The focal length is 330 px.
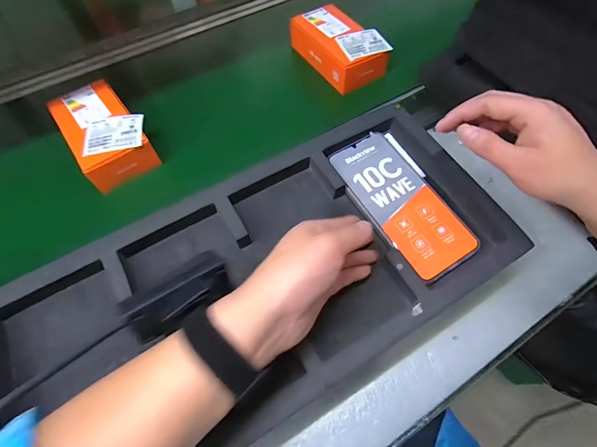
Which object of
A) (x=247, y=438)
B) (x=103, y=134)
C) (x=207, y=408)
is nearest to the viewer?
(x=207, y=408)

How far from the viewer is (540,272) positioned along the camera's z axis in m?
0.437

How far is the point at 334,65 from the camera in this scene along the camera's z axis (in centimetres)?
59.0

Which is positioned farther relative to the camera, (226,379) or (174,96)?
(174,96)

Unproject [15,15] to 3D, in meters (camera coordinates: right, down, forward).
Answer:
(-0.960, -0.710, 1.125)

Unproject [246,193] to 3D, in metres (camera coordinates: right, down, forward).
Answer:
(-0.055, -0.033, 0.352)

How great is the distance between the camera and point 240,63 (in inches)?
30.42

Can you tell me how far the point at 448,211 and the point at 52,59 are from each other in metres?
1.541

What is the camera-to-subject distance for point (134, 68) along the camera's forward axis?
0.718 metres

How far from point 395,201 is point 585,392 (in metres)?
0.594

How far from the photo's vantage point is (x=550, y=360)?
64.3 cm

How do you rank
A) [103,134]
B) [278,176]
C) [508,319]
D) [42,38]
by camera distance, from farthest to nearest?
1. [42,38]
2. [103,134]
3. [508,319]
4. [278,176]

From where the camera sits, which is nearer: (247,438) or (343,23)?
(247,438)

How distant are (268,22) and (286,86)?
0.138 m

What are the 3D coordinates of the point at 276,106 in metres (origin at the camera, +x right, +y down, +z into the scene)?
(-0.053, -0.284, 0.798)

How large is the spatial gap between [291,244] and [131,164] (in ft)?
1.238

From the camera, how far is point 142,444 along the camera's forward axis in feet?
0.560

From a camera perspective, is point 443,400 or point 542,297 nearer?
point 443,400

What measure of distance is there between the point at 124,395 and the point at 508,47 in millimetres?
568

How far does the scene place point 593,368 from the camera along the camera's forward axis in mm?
591

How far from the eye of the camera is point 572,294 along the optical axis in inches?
16.66

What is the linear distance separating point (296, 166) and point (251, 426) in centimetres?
24.8

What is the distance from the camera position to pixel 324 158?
370mm
